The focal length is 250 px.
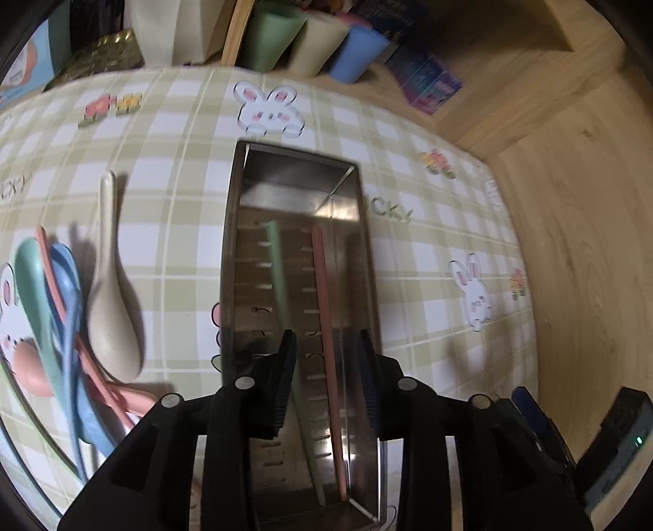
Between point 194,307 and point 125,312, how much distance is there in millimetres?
48

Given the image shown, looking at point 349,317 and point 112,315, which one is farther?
point 349,317

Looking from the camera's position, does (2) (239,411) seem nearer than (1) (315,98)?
Yes

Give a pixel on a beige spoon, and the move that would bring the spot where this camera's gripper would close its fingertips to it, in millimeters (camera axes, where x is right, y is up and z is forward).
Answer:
[110, 294], offset (-130, 21, -19)

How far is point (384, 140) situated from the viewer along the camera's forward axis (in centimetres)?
28.4

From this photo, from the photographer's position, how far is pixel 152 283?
13.8 centimetres

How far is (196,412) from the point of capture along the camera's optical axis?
0.07m

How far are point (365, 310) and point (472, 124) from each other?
0.43 metres

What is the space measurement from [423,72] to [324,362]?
0.54 m

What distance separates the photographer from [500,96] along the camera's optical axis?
277mm

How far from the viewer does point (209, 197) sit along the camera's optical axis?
0.559ft

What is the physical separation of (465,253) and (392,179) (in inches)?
5.33

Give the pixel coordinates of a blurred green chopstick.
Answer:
[278,266]

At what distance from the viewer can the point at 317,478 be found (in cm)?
14.0

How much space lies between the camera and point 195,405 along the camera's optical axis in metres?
0.07

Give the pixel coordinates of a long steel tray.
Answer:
(233, 229)

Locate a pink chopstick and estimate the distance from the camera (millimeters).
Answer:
[327,327], 179 millimeters

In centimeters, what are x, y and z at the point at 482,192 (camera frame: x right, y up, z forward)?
(28.7, 14.4, 37.6)

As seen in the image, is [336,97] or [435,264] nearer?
[435,264]

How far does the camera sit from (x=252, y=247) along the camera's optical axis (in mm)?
174

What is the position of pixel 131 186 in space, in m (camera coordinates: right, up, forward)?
(-0.150, 0.066, 0.144)
